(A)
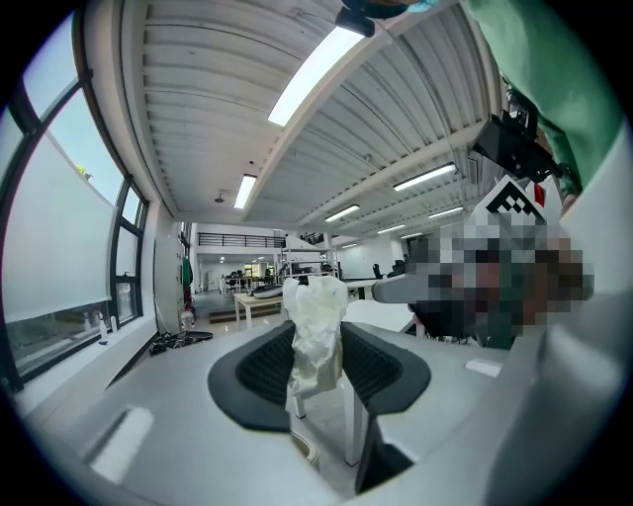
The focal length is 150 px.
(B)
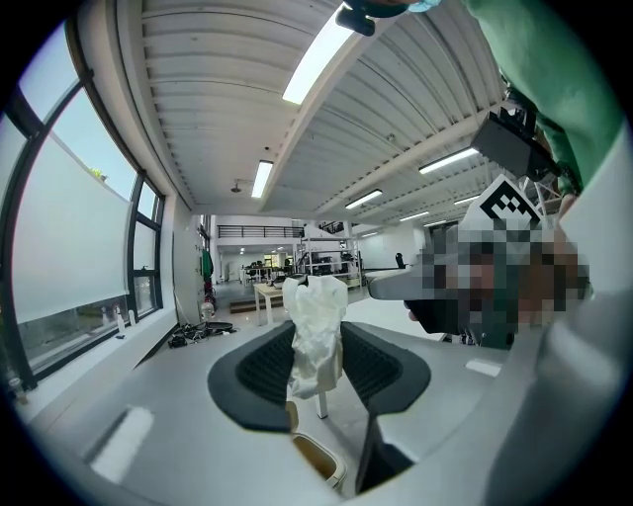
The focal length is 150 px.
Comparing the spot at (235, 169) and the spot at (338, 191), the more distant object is the spot at (338, 191).
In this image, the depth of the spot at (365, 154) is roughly 7.6 feet.
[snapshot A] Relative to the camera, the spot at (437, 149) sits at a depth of 5.7 feet.
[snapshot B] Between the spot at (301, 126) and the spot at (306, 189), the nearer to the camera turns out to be the spot at (301, 126).
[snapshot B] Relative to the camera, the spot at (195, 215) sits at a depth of 11.8 feet.
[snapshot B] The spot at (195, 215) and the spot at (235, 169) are 8.0 feet apart.
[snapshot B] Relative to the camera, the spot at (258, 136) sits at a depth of 5.7 feet.
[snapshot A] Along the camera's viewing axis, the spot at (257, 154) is 6.4 feet out.
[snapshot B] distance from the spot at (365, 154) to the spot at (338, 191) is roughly 4.8 feet
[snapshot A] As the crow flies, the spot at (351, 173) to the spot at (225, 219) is 11.3 feet.
